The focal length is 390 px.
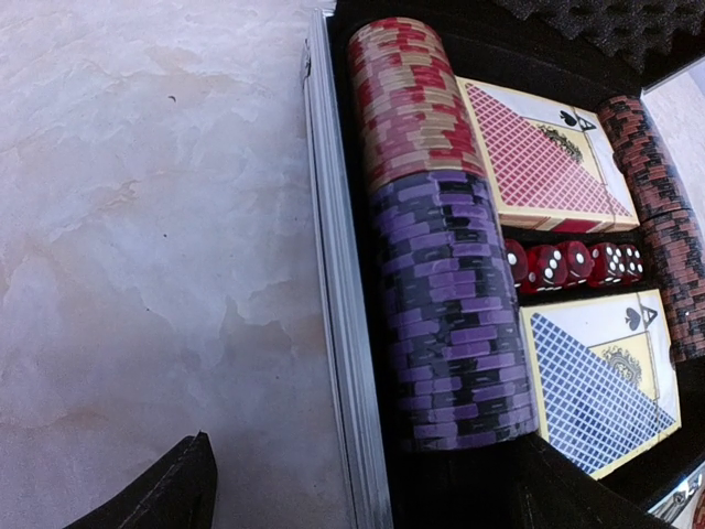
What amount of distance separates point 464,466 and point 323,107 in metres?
0.108

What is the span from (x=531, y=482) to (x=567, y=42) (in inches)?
7.63

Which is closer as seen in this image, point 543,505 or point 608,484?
point 543,505

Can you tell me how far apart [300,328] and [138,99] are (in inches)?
4.40

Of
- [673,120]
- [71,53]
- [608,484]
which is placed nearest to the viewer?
[608,484]

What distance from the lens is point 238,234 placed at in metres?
0.124

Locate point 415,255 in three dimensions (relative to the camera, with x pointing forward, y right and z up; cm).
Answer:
(9.4, 1.5, 0.2)

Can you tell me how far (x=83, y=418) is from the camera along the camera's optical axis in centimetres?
9.1

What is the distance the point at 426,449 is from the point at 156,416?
7.6 centimetres

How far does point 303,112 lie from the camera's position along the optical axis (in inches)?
5.82

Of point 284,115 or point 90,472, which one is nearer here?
point 90,472

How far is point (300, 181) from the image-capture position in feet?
0.448

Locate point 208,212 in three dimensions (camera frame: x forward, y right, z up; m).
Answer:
(0.124, -0.048, 0.018)

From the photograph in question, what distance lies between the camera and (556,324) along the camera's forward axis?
115mm

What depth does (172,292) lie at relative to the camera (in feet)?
0.367

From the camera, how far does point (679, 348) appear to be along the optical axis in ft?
0.424

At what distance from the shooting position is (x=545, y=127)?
0.485 feet

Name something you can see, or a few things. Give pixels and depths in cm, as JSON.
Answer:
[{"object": "blue-backed deck", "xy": [590, 379], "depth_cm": 11.2}, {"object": "red-backed deck", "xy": [539, 160], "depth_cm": 13.9}]
